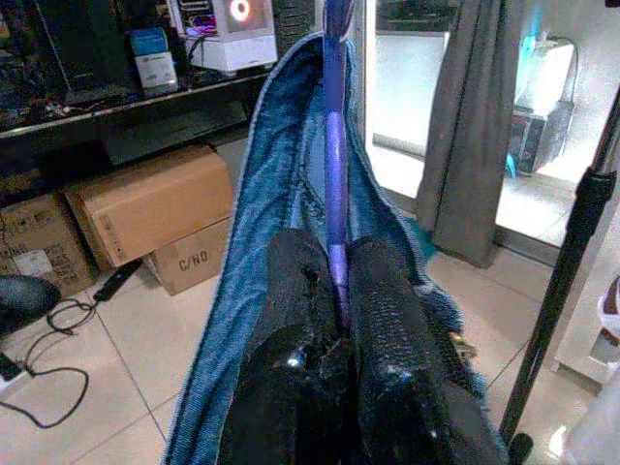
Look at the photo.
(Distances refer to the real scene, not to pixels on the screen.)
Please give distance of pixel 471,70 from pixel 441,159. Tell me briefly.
My estimate is 0.26 m.

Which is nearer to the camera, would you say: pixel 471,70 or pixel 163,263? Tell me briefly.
That's pixel 471,70.

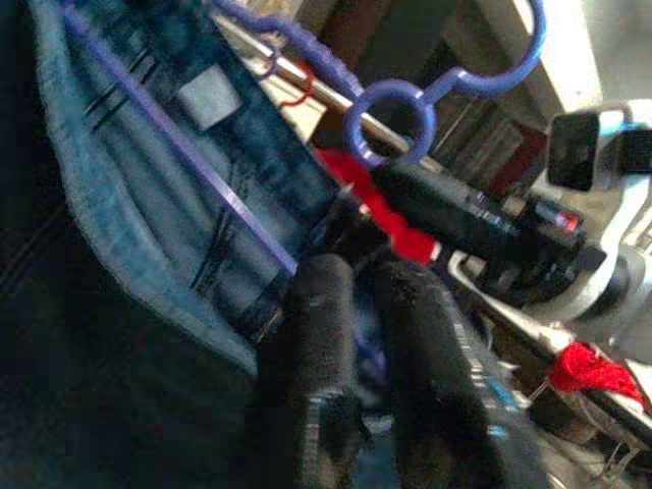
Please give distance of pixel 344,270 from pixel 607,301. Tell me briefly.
My estimate is 0.21 m.

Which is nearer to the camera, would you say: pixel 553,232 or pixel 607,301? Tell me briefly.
That's pixel 553,232.

